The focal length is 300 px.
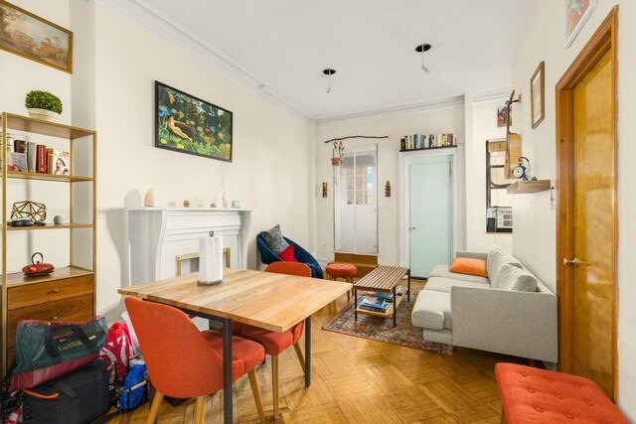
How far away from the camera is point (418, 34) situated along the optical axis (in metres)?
3.35

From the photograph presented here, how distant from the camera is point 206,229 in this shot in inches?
138

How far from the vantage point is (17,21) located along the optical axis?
2293 mm

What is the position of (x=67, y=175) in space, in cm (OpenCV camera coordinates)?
(-189, -28, 228)

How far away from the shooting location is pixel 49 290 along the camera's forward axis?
2.08 m

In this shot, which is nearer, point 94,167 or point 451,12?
point 94,167

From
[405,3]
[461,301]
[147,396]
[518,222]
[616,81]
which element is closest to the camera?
[616,81]

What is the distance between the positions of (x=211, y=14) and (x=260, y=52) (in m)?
0.79

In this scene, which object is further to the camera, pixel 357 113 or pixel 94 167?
pixel 357 113

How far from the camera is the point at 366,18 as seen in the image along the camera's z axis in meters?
3.08

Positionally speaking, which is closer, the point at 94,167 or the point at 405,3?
the point at 94,167

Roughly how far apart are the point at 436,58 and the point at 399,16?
1.08m

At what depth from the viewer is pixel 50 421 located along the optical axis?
166 centimetres

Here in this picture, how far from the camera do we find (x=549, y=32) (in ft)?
7.85

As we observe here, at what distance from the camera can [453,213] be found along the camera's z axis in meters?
5.28

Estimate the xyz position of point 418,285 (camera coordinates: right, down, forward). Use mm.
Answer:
(1714, 1249, 5141)

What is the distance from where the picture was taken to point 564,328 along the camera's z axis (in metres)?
2.05

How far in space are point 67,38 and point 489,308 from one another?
4.13 metres

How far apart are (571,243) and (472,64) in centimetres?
300

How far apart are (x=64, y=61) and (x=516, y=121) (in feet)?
15.4

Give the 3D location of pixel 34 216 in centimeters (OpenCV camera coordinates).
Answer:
(-213, 4, 227)

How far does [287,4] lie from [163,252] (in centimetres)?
267

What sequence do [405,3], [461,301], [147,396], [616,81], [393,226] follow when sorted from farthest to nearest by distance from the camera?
[393,226], [405,3], [461,301], [147,396], [616,81]
